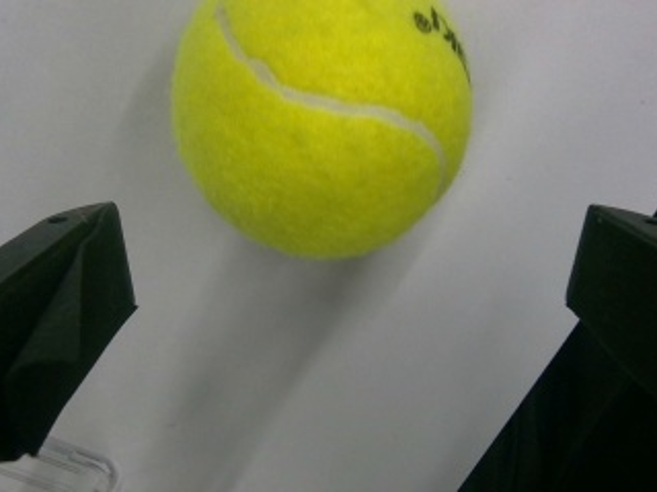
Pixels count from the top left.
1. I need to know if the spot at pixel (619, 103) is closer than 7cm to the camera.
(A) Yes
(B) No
B
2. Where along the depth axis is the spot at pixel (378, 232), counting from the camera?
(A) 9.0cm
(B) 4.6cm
A
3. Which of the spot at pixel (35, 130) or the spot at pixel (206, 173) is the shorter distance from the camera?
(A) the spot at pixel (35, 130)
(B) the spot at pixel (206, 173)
B
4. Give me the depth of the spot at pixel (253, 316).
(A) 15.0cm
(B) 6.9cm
A
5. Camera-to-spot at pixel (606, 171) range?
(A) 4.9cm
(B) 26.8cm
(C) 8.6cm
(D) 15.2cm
D
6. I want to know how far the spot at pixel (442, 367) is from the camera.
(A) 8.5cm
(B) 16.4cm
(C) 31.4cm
B
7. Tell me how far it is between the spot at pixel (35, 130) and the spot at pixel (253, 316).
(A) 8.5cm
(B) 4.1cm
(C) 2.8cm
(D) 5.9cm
A
